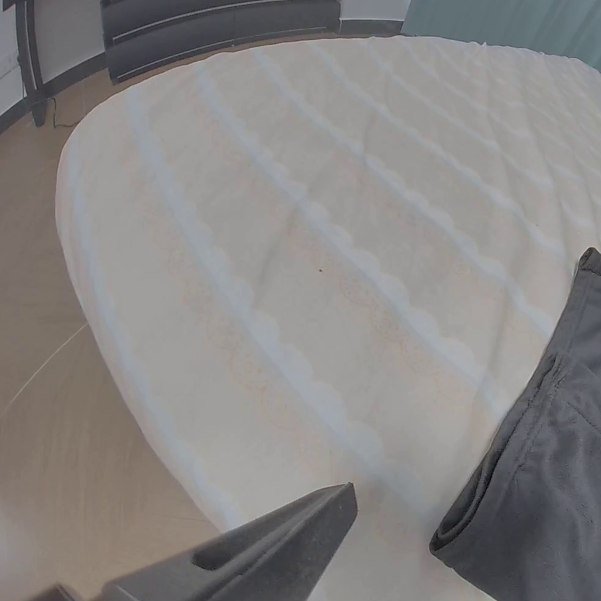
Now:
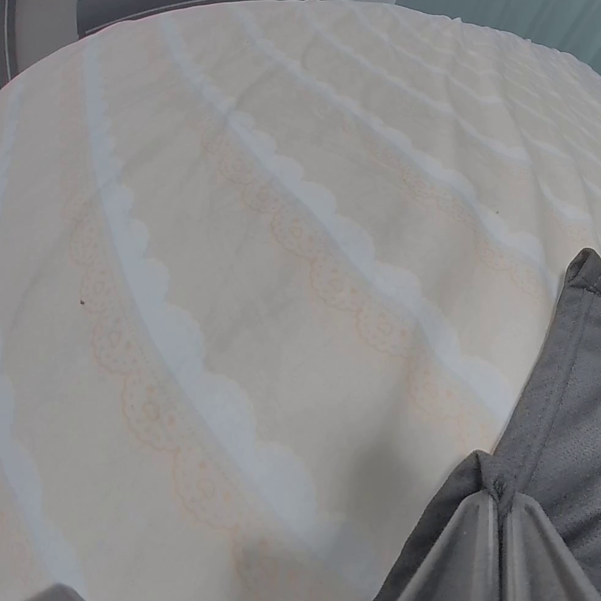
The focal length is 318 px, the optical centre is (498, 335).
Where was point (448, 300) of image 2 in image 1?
[518, 276]
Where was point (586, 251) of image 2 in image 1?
[591, 249]
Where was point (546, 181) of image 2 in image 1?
[565, 200]
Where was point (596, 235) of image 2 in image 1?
[598, 237]
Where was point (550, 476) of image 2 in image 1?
[574, 361]
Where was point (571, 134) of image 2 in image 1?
[582, 154]
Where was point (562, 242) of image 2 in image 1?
[576, 242]
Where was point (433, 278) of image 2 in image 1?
[508, 264]
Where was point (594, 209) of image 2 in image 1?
[597, 217]
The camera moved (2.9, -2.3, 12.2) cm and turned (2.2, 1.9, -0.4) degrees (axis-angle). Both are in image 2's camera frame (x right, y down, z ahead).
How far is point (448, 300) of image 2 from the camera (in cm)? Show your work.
Match in image 1: (518, 276)
Lens distortion: small
Without the rotation = (518, 276) rotated by (-2.2, -1.9, 0.4) degrees = (508, 289)
Parallax in x = 508 - 448 = 60 px
Pixels from centre = 508 - 498 = 10 px
Depth = (focal length * move right - pixels from centre * move ahead) / parallax = (318 * 2.9 - 10 * 12.2) / 60 = (922.2 - 122) / 60 = 800.2 / 60 = 13.3 cm
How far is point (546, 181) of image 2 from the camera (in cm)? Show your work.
Match in image 1: (565, 200)
Lens distortion: too large to triangulate
Depth by eye: about 22.6 cm
